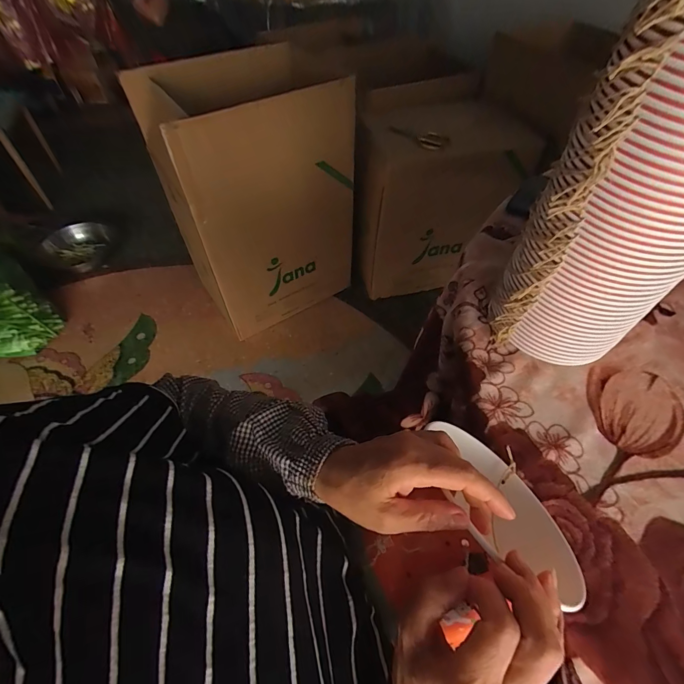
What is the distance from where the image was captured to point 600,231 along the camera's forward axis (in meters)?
0.35

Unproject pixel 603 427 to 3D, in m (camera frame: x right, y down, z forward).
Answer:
(0.302, 0.099, 0.411)

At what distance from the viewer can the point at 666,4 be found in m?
0.23

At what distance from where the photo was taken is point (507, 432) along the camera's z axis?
407mm

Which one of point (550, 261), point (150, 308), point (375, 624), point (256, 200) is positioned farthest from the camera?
point (150, 308)

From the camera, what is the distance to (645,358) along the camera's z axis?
0.47 meters

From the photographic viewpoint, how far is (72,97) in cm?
194.4

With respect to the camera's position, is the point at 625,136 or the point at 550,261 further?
the point at 550,261

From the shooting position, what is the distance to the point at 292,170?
3.516 feet

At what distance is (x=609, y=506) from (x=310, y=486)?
0.31 metres

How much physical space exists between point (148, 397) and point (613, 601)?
46.1 cm

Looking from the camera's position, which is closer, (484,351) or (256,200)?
(484,351)

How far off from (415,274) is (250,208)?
739 millimetres

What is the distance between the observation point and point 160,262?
5.329 feet

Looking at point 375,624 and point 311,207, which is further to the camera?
point 311,207

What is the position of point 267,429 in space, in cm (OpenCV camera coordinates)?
(-6.7, 7.9, 31.8)

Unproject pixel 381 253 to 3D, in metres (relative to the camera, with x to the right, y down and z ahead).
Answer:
(0.163, -0.365, 1.462)

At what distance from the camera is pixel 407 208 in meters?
1.32

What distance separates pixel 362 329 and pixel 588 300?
3.409ft

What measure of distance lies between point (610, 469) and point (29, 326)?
1653 millimetres

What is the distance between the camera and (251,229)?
3.831 ft

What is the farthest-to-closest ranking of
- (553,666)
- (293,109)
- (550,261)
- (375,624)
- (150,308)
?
(150,308) → (293,109) → (550,261) → (375,624) → (553,666)

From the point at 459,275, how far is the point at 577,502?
0.36m
